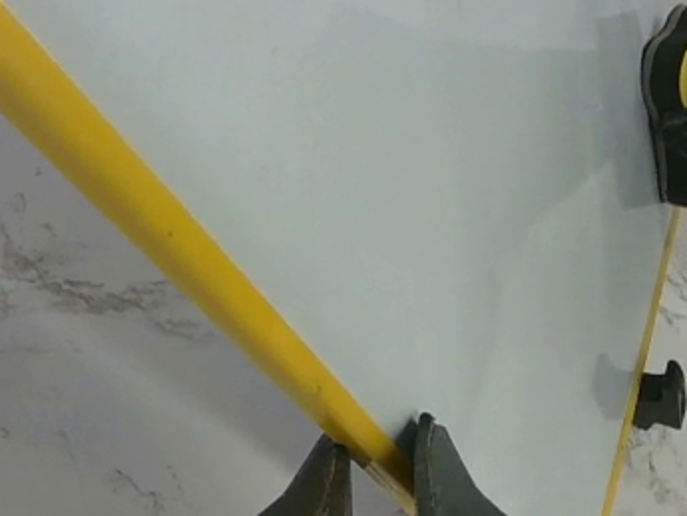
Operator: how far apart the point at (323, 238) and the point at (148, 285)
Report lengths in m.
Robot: 0.143
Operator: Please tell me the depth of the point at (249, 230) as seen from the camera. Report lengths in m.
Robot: 0.111
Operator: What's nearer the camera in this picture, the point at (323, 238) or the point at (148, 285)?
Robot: point at (323, 238)
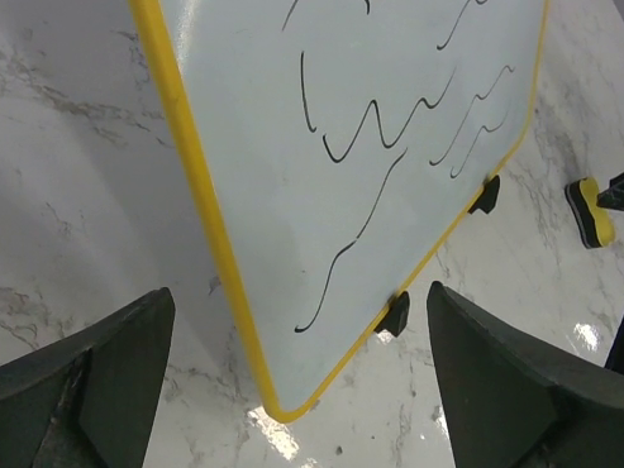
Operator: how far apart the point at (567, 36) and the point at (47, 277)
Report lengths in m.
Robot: 0.634
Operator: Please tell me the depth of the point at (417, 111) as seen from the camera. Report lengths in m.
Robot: 0.257
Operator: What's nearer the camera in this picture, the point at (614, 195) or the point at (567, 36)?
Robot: point at (614, 195)
